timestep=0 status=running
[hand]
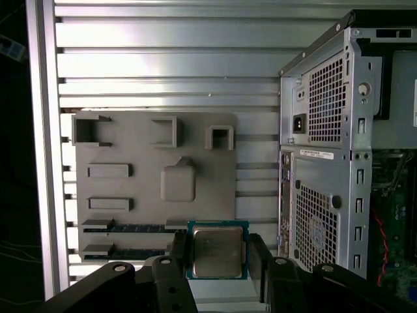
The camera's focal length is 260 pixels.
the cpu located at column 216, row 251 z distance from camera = 15.4 centimeters.
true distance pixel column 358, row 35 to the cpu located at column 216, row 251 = 18.4 centimeters.
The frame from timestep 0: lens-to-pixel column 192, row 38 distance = 34.6 centimeters.
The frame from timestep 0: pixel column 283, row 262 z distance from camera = 11.0 centimeters.
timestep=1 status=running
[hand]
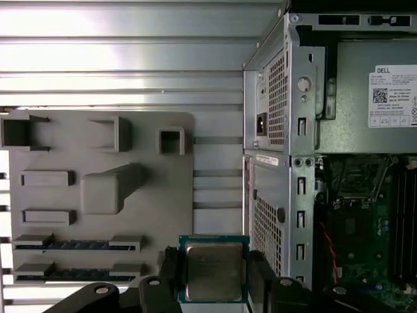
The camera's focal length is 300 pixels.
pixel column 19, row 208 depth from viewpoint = 34.4 centimeters.
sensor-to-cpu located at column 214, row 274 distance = 15.3 centimeters.
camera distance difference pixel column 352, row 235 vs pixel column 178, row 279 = 21.5 centimeters.
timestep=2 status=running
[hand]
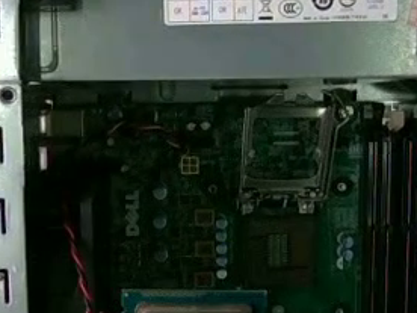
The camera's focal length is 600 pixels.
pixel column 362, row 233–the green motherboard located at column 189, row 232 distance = 10.1 centimeters.
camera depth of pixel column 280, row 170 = 34.8 centimeters.
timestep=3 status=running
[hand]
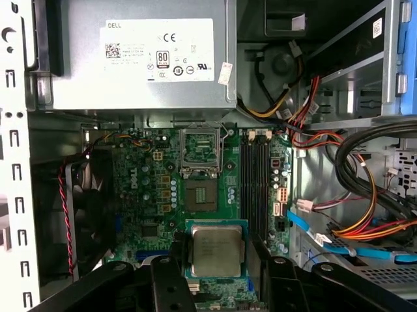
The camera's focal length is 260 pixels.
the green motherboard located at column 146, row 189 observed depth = 32.9 centimeters.
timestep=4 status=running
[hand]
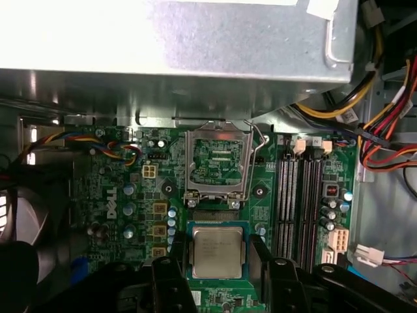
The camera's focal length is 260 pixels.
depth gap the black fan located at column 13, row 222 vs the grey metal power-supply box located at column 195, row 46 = 6.0 centimeters.
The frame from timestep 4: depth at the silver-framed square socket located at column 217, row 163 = 21.1 centimeters.
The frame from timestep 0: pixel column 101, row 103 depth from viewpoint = 35.1 centimeters.
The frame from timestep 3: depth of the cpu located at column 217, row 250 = 15.7 centimeters.
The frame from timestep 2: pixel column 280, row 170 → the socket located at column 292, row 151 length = 1.3 centimeters.
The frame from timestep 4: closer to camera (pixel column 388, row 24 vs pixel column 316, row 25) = Pixel column 316, row 25.
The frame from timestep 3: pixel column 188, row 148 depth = 32.6 centimeters.
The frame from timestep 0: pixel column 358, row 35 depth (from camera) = 18.9 centimeters.
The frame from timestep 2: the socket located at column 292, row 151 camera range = 34.8 centimeters.
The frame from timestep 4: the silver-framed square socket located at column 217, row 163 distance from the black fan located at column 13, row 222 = 13.7 centimeters.
